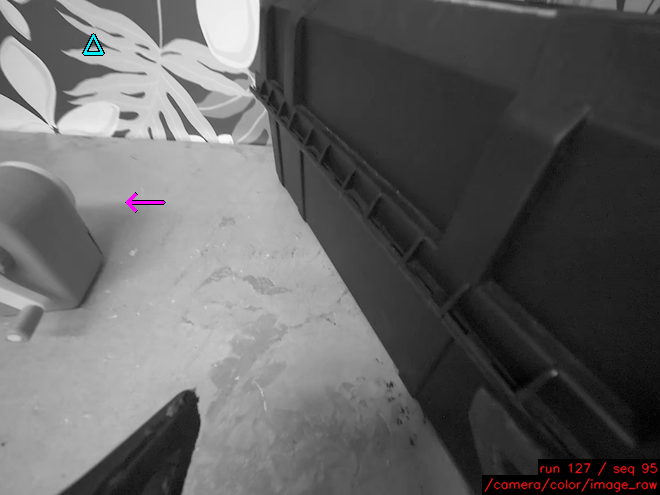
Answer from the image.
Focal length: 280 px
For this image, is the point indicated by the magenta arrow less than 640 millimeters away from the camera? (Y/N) Y
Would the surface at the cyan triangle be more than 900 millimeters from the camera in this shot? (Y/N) N
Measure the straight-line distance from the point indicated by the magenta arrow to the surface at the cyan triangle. around 248 millimeters
